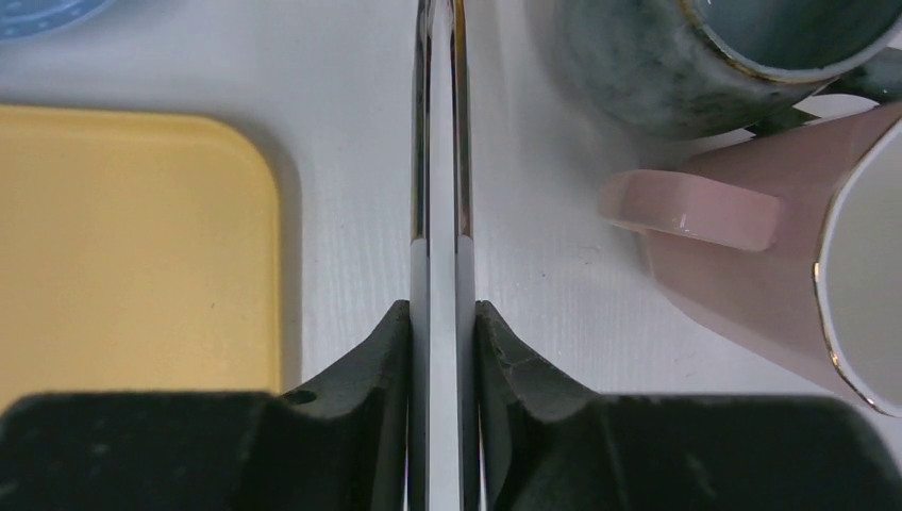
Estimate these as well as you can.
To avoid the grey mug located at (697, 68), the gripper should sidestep left.
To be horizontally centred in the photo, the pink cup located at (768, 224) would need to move left.
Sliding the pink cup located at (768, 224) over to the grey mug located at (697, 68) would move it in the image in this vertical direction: up.
